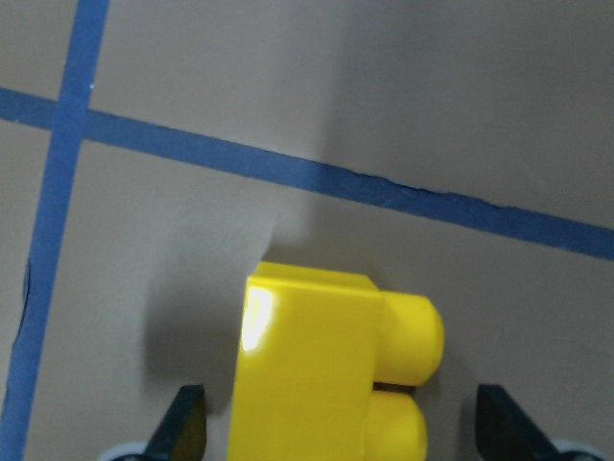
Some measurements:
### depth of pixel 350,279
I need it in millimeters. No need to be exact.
135mm

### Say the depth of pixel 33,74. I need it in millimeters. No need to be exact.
154mm

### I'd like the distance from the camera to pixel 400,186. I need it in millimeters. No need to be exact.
153mm

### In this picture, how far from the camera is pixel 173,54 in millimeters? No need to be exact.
153mm

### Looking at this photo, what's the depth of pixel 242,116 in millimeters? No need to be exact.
154mm

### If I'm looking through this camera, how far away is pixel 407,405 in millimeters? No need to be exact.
140mm

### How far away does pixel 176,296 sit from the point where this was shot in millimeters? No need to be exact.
156mm

